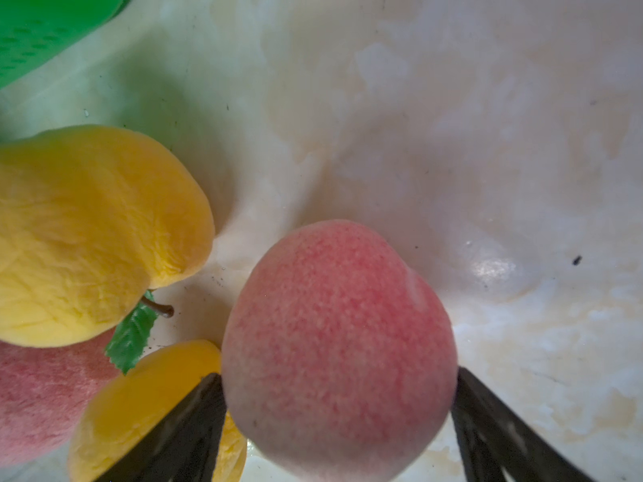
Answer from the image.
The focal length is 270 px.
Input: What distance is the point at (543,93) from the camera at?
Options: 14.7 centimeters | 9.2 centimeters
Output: 9.2 centimeters
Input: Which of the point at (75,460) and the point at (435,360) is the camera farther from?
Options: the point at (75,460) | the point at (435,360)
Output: the point at (75,460)
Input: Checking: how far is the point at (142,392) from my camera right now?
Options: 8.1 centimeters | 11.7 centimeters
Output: 11.7 centimeters
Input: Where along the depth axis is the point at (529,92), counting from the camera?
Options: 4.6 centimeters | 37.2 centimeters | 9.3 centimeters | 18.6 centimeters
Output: 9.3 centimeters
